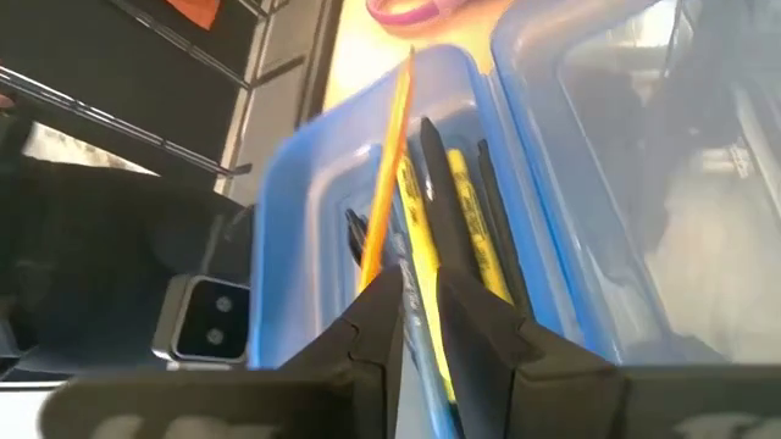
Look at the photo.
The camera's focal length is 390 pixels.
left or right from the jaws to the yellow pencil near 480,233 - Right
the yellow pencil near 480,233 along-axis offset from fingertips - 2.3 inches
